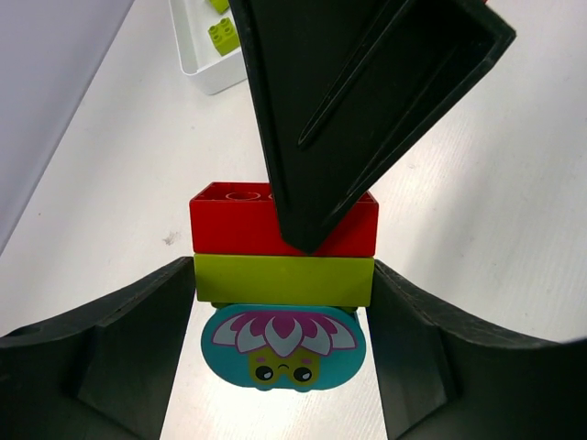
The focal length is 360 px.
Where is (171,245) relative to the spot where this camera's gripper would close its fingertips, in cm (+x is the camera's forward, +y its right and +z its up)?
(25.9, -12.9, -0.5)

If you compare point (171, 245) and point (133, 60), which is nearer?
point (171, 245)

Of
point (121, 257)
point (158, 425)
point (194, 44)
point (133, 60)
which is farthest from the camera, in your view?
point (133, 60)

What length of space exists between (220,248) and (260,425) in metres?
0.270

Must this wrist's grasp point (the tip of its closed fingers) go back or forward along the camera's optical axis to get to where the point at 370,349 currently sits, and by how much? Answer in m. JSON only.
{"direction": "forward", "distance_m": 0.164}

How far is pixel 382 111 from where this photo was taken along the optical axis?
0.093 meters

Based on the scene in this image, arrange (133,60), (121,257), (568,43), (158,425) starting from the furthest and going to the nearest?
1. (133,60)
2. (121,257)
3. (568,43)
4. (158,425)

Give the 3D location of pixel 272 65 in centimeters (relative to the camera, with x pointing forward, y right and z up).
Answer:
(8.9, -0.4, 4.0)

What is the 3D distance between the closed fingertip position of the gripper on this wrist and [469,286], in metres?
0.221

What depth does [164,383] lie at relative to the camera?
4.58 inches

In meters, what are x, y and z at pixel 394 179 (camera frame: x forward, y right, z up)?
(0.344, 0.101, 0.045)

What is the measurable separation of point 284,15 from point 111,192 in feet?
1.443

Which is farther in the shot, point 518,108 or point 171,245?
point 171,245

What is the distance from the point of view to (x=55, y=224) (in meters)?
0.479

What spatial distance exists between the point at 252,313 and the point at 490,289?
0.804ft

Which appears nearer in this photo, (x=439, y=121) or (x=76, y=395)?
(x=76, y=395)

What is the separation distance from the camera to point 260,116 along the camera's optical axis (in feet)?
0.318

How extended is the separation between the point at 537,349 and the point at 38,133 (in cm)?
63.0

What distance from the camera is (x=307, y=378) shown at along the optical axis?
5.33 inches

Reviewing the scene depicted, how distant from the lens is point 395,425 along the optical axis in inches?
4.06

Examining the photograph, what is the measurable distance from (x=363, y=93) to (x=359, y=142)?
0.043 ft

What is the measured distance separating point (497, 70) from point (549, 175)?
113 millimetres

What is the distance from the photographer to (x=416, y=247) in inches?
12.68

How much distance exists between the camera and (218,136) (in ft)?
1.393

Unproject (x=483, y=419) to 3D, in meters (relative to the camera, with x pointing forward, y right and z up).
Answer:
(0.061, 0.033, -0.033)

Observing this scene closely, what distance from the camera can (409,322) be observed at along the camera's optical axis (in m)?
0.091

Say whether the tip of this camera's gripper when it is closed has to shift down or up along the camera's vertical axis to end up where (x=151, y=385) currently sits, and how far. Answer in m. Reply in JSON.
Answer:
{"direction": "down", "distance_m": 0.031}
